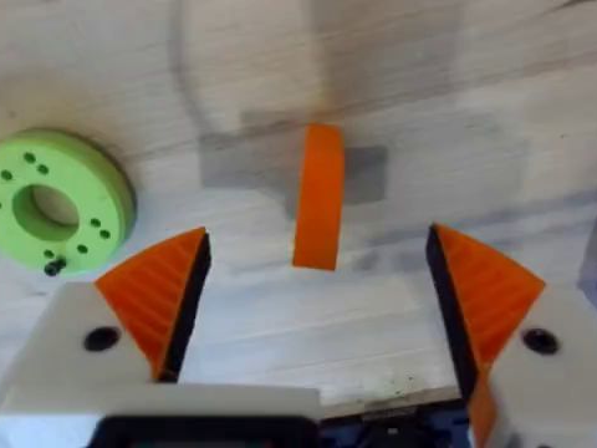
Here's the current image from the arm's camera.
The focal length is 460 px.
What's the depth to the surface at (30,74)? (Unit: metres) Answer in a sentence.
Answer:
The depth is 0.249 m.
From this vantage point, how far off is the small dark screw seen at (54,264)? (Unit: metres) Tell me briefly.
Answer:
Close to 0.277 m.
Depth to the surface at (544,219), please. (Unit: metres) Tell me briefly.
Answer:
Around 0.283 m.
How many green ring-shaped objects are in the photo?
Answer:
There is one green ring-shaped object.
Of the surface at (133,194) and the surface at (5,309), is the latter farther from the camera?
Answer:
Yes.
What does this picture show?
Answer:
It shows a view from above of a pale wood-grain surface with an orange piece lying between two gripper fingers and a green ring with small holes off to the left.
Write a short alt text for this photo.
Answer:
A two-fingered gripper with orange pads is open above an orange strip-like piece on a pale wooden surface.
